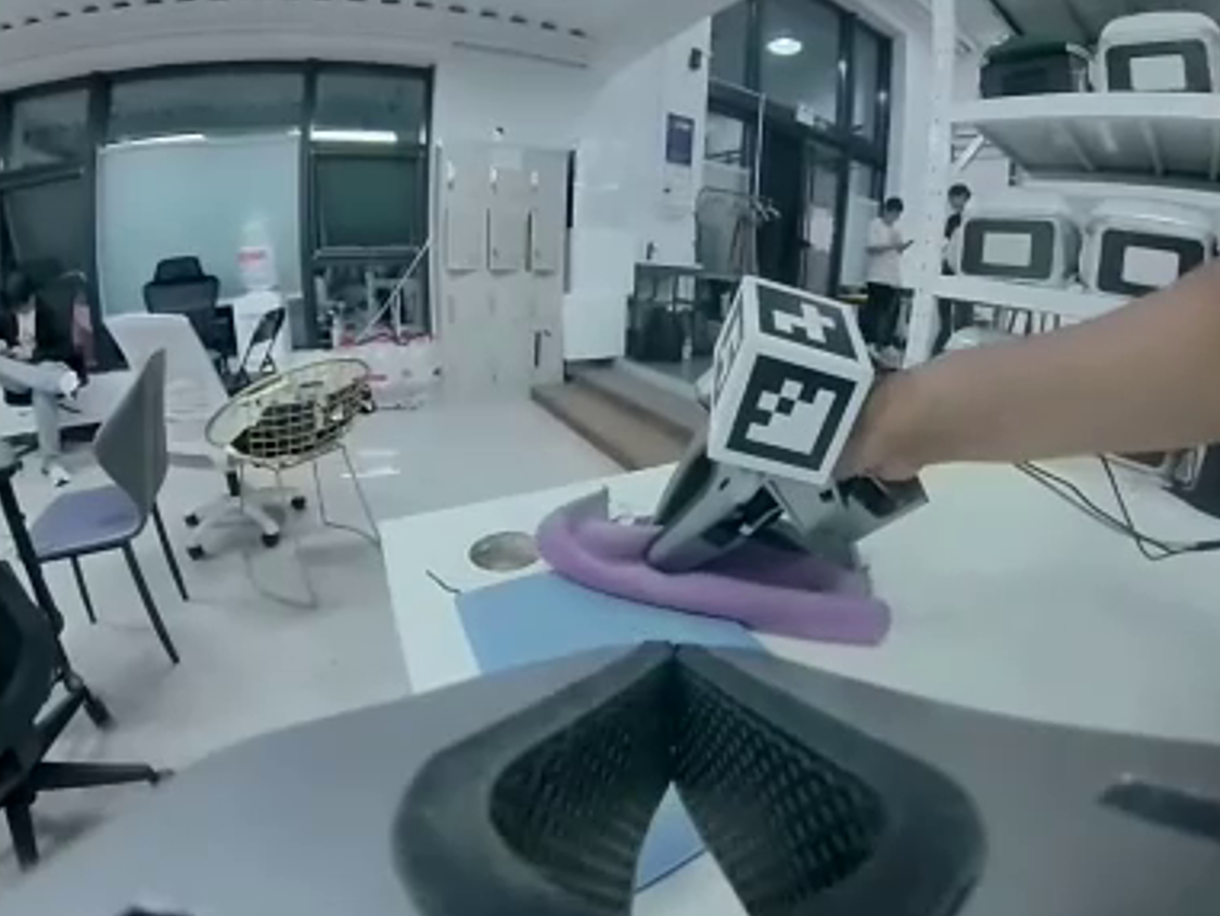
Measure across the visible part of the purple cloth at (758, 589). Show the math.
Physical span ≈ 24.5 cm
Edge pixels: (543, 526), (888, 627)
Span in the image = sqrt((888 - 543)^2 + (627 - 526)^2) = 359 px
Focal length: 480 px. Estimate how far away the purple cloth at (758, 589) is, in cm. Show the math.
Distance = focal length * physical span / span in the image = 480 * 24.5 / 359 = 32.8 cm
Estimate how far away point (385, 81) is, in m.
2.942
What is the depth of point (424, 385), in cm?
335.3
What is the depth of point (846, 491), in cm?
26.8
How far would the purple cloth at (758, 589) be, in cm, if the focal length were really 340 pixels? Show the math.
Distance = focal length * physical span / span in the image = 340 * 24.5 / 359 = 23.2 cm
